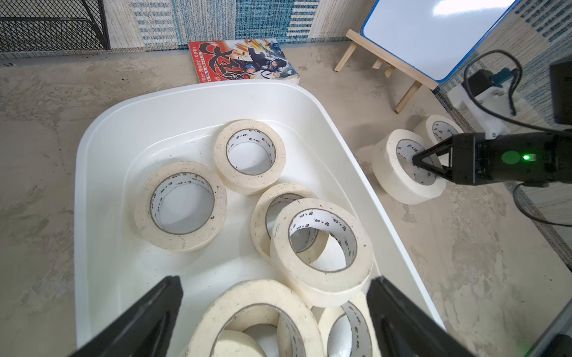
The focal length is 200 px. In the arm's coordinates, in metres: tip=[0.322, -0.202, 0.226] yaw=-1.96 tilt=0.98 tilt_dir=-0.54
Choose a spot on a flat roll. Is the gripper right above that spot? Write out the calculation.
Flat roll: pixel (257, 297)
Spot straight below the gripper: (253, 287)
Gap right in the image ~ 0.004 m
Gap up in the image ~ -0.007 m
Image right, in the arm's axes = (cos(yaw), sin(yaw)) = (cos(-1.96), sin(-1.96)) = (-0.379, -0.925)
Image up, in the arm's axes = (-sin(yaw), cos(yaw)) = (0.925, -0.379)
Move = gap right * image right + gap up * image up = 0.004 * (-0.379, -0.925) + (-0.007) * (0.925, -0.379) = (-0.008, -0.001) m
New position = tip + move = (0.322, -0.202) + (-0.008, -0.001) = (0.314, -0.203) m
Length of the move = sqrt((-0.008)**2 + (-0.001)**2) = 0.008 m
Lined up (within 0.02 m)? 0.008 < 0.02, so yes
